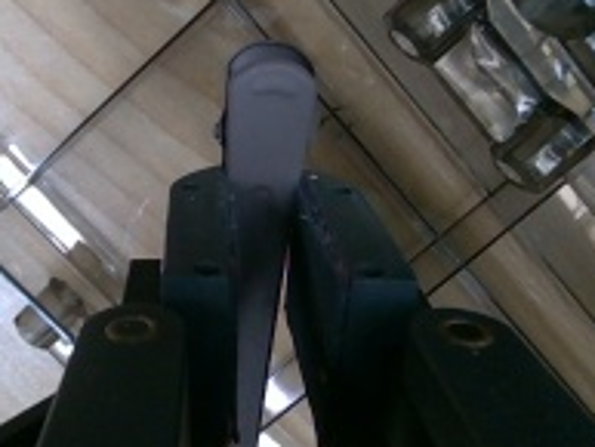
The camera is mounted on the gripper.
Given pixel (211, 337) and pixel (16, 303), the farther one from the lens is pixel (16, 303).
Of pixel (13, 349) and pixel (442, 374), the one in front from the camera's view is pixel (442, 374).
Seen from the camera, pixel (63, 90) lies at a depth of 14.0 centimeters.
